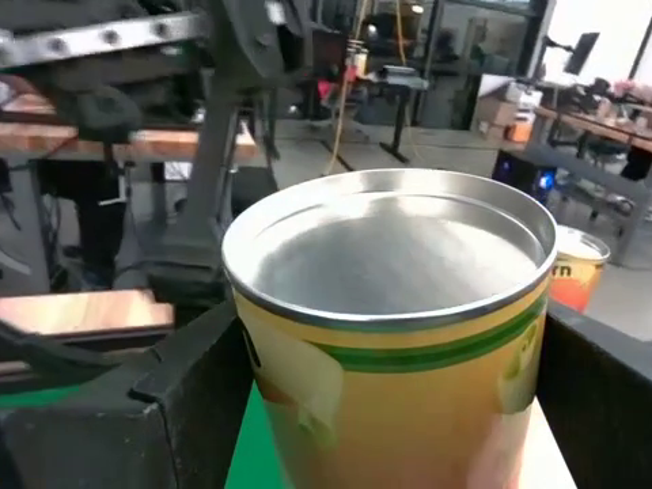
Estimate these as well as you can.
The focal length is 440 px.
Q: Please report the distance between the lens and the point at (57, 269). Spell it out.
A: One hundred fifty-five centimetres.
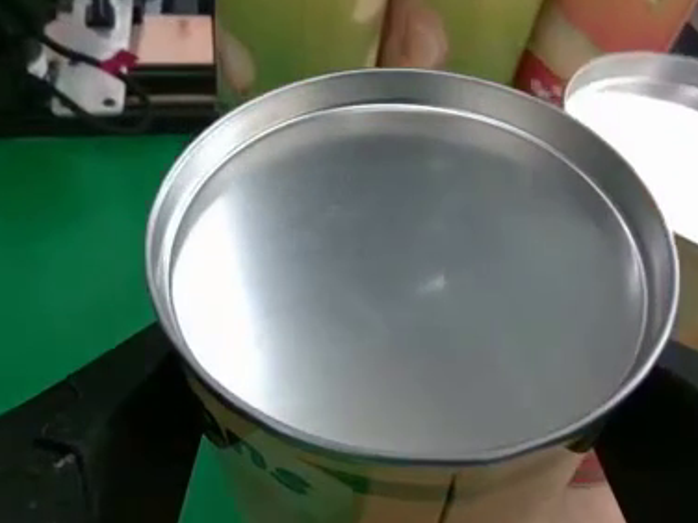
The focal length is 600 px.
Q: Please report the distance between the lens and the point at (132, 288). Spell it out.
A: Thirty-seven centimetres.
